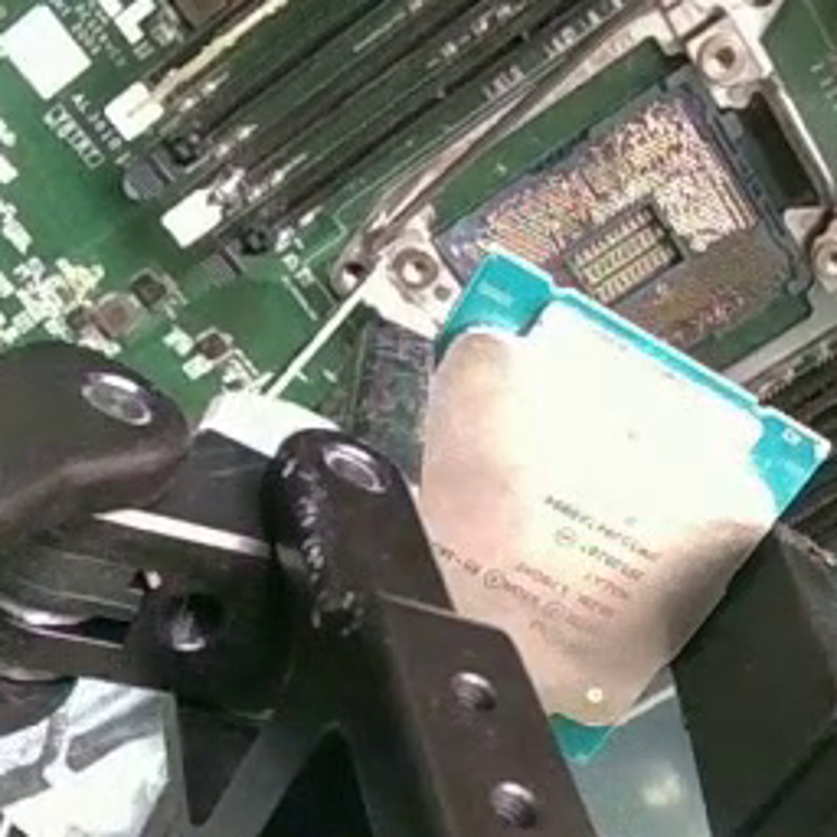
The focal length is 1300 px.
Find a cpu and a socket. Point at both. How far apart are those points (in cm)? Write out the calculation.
Cpu: pixel (613, 521), depth ≈ 14.5 cm
Socket: pixel (645, 214), depth ≈ 25.9 cm
Gap across the image ≈ 6.7 cm
Depth gap = 25.9 - 14.5 = 11.4 cm
Distance = sqrt(gap across the image^2 + depth gap^2) = sqrt(6.7^2 + 11.4^2) = 13.2 cm
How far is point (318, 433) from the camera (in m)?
0.117
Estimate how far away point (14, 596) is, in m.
0.101
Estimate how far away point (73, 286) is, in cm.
26.2
